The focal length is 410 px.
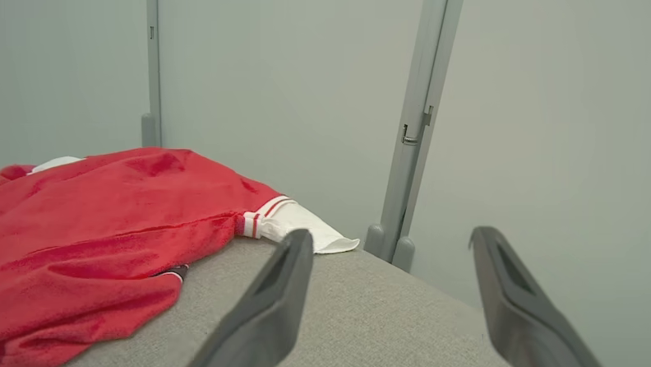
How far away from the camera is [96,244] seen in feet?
1.076

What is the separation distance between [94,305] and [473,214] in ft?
1.751

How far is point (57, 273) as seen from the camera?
0.274 metres

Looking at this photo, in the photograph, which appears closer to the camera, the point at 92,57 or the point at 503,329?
the point at 503,329

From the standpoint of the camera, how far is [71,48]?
115.3 cm

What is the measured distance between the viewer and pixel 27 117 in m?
1.158

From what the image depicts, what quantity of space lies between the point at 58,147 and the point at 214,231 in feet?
3.444

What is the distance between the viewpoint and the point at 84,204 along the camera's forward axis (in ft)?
1.205

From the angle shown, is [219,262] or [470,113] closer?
[219,262]

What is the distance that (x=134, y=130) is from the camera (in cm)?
133.1

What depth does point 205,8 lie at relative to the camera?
3.481 feet

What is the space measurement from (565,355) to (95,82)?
4.496ft

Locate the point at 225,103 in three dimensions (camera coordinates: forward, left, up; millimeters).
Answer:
(1077, 246, 199)

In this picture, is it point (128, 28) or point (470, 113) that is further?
point (128, 28)

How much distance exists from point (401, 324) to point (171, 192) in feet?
0.826

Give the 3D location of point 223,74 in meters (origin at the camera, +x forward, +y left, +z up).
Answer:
(1.062, 0.247, 0.266)

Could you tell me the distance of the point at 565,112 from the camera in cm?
52.1

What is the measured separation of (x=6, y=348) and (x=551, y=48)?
62.6cm

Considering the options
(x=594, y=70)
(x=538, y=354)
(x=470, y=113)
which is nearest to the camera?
(x=538, y=354)

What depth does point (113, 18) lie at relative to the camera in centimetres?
117.8

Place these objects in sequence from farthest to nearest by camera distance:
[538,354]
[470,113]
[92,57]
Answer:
1. [92,57]
2. [470,113]
3. [538,354]

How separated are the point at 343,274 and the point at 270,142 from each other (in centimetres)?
62.2

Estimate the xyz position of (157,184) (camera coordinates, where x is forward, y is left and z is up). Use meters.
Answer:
(0.425, 0.163, -0.002)
